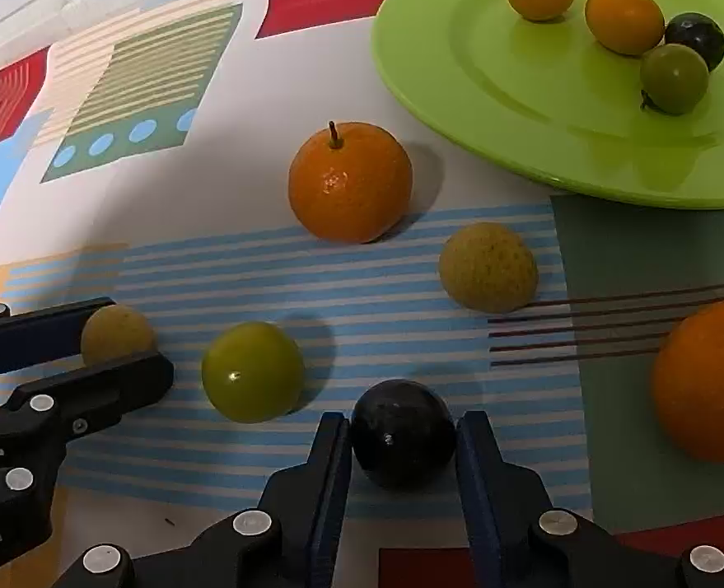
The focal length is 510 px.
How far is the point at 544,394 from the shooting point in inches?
5.10

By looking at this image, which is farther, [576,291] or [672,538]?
[576,291]

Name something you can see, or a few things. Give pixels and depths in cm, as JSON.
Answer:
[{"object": "dark purple round fruit", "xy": [402, 442], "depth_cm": 10.9}, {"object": "lime-green plate", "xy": [479, 118], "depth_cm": 16.6}]

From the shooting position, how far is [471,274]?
0.434 ft

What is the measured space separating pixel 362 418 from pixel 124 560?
0.064 metres

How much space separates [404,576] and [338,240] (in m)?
0.100

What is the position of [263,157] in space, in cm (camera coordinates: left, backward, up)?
(4.2, -20.4, 5.6)

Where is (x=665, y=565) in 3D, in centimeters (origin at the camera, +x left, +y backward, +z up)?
(-4.7, -6.2, -4.4)

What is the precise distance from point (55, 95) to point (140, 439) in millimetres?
292

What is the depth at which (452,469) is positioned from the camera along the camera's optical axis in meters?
0.125

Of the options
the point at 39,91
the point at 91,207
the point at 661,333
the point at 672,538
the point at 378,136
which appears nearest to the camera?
the point at 672,538

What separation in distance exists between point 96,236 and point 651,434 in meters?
0.226

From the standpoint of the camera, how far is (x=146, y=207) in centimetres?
20.7

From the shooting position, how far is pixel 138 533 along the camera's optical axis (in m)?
0.135

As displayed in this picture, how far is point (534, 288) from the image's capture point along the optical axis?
0.439 feet

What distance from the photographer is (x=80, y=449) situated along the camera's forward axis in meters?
0.154

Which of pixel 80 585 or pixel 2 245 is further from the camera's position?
pixel 2 245

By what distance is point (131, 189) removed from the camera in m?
0.217
